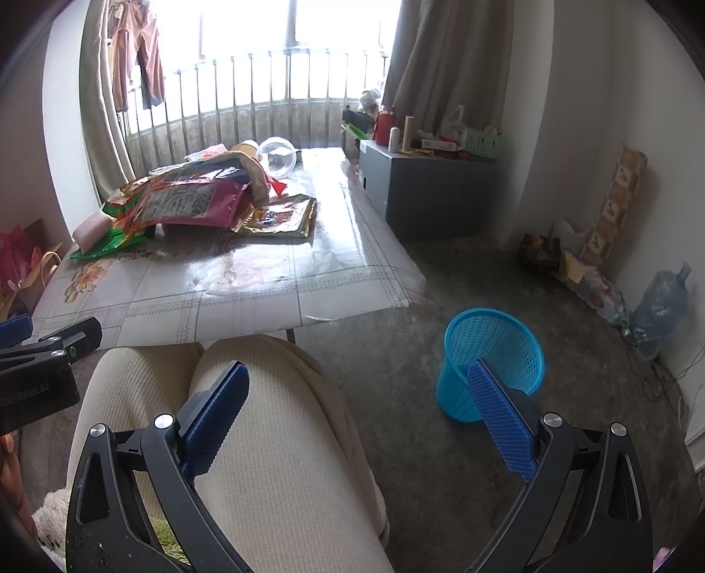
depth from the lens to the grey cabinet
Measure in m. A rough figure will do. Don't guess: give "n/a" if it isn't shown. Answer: 1.05 meters.
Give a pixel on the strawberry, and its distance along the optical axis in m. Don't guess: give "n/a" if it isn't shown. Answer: n/a
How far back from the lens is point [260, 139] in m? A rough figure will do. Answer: 1.85 meters.
